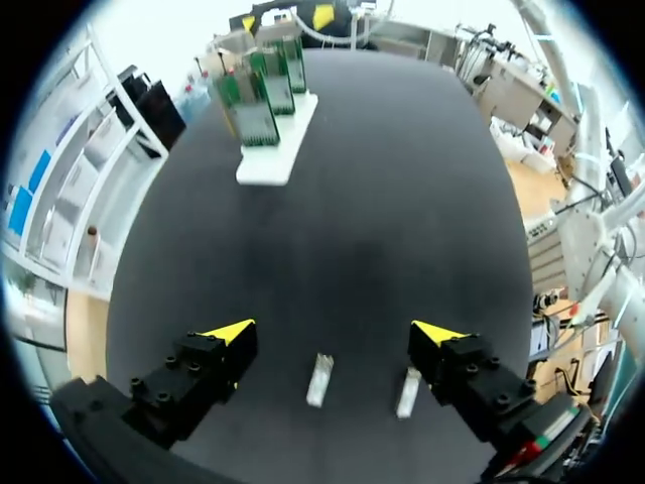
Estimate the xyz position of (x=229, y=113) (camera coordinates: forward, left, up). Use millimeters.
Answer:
(195, 123, 159)

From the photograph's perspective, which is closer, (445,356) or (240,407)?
(445,356)

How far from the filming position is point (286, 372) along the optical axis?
19.0 cm

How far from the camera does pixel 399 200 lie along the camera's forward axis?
0.854ft

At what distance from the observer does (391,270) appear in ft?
0.75

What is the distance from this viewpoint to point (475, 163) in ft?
0.94

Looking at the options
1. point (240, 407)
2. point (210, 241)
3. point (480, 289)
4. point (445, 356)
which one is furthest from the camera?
point (210, 241)

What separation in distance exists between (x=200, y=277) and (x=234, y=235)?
0.234 ft

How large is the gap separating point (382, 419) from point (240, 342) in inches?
7.52

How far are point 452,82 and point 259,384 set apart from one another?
31.85 inches

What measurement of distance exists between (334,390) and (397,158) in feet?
1.03

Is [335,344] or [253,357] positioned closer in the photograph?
[253,357]

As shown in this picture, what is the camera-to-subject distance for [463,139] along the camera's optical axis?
310mm

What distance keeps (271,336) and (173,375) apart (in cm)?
16.7

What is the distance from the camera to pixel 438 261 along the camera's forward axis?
0.23 meters

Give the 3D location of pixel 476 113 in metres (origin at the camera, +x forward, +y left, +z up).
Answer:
(0.353, -0.353, 0.327)

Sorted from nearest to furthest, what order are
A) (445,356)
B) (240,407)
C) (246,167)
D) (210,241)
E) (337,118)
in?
(445,356) < (240,407) < (210,241) < (246,167) < (337,118)

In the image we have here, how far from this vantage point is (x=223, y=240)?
0.25 m

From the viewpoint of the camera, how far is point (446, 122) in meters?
0.33

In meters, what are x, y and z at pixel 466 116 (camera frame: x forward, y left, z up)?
(0.343, -0.304, 0.295)

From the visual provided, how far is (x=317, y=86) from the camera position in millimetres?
376

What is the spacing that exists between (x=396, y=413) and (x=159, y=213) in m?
0.44

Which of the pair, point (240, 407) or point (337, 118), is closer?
point (240, 407)
